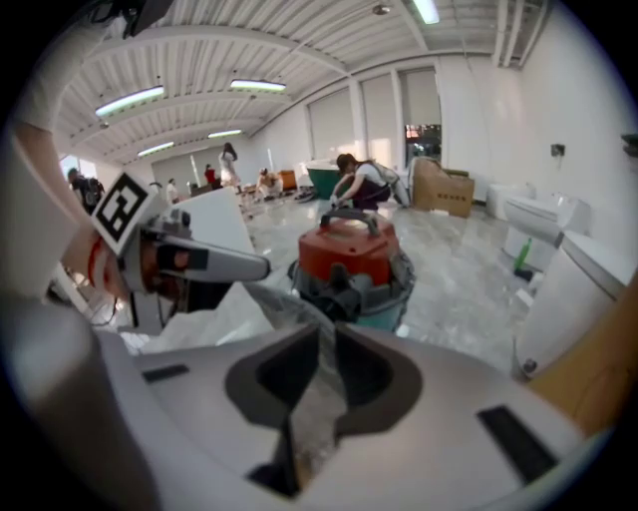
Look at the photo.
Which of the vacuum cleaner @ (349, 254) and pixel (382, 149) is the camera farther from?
Pixel (382, 149)

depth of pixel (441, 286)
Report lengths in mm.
658mm

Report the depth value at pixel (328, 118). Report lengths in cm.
318.3cm

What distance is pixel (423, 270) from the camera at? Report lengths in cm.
78.2cm

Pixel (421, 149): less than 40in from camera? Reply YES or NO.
NO

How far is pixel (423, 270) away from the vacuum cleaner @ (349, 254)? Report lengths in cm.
77.1cm

